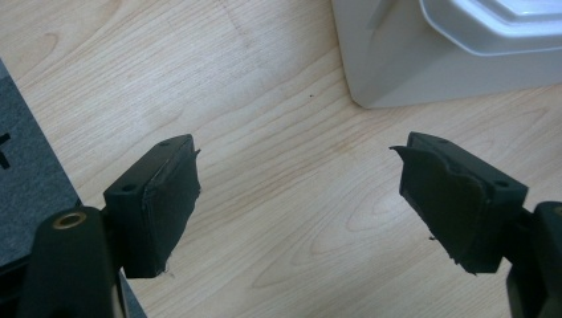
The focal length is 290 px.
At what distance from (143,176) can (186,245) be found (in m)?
0.135

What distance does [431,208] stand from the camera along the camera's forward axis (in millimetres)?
93

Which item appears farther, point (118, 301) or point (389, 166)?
point (389, 166)

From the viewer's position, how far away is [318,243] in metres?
0.203

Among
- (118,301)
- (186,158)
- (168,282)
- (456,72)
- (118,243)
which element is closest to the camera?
(118,301)

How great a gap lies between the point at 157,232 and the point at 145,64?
169mm

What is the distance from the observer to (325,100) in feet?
0.686

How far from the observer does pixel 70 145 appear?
198mm

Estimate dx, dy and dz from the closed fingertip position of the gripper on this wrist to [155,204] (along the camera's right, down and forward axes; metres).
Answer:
(-0.037, 0.016, -0.033)

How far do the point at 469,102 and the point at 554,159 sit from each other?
77 millimetres

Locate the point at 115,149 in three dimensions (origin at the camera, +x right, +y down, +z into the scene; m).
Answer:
(-0.115, -0.007, 0.200)

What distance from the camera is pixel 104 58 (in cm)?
20.3

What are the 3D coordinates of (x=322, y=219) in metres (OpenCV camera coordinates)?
(0.029, 0.042, 0.204)

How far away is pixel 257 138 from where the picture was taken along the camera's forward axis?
0.205m

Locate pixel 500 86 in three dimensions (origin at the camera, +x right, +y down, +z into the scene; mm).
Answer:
(142, -47, 185)

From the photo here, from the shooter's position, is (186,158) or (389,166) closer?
(186,158)

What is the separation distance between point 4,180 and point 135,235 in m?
1.027

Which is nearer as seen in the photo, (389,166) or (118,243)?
(118,243)

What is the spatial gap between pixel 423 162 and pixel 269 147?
0.403 ft

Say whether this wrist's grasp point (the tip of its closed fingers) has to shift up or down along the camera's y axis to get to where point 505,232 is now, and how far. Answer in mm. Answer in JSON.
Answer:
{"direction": "down", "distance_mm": 23}

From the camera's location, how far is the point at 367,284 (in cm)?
20.3

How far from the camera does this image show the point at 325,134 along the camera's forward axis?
20.8 cm

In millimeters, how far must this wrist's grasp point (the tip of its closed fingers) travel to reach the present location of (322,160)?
102

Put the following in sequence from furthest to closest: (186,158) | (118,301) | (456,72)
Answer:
(456,72) > (186,158) > (118,301)

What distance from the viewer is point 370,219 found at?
206 mm

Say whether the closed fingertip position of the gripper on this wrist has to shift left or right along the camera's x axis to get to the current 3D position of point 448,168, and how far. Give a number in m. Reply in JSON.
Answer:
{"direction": "right", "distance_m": 0.044}

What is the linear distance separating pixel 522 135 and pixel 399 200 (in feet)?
0.356
